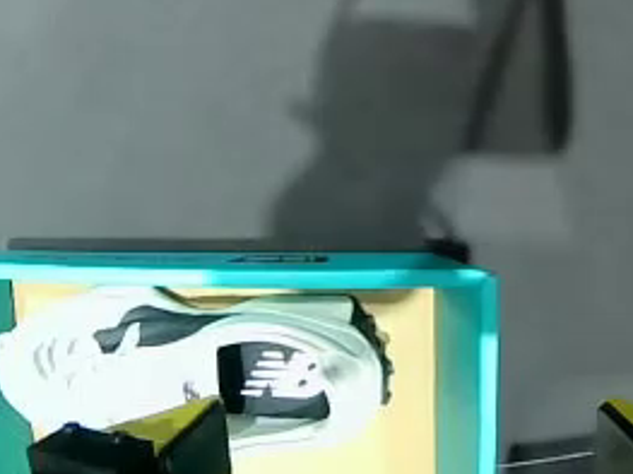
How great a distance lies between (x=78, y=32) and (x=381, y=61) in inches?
10.50

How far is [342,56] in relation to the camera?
1.212 ft

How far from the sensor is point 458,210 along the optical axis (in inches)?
14.35

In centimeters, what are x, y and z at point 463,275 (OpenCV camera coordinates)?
(6.7, 1.8, 22.8)

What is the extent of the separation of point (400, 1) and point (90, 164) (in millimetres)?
279

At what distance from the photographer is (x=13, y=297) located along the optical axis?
1.273 feet

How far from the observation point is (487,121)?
36.2 cm

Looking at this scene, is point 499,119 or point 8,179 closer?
point 499,119

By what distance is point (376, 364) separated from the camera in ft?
0.92

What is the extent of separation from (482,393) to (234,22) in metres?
0.32

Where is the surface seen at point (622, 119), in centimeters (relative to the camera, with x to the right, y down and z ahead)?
(24.4, -9.8, 35.2)

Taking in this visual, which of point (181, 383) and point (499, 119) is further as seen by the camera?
point (499, 119)

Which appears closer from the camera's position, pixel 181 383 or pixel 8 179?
pixel 181 383

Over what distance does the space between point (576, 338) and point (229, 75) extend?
0.34 meters

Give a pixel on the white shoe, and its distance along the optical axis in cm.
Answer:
(200, 366), 27.5 cm

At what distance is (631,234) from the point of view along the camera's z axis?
13.93 inches

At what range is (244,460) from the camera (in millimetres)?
374

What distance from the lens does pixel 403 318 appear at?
0.37 m
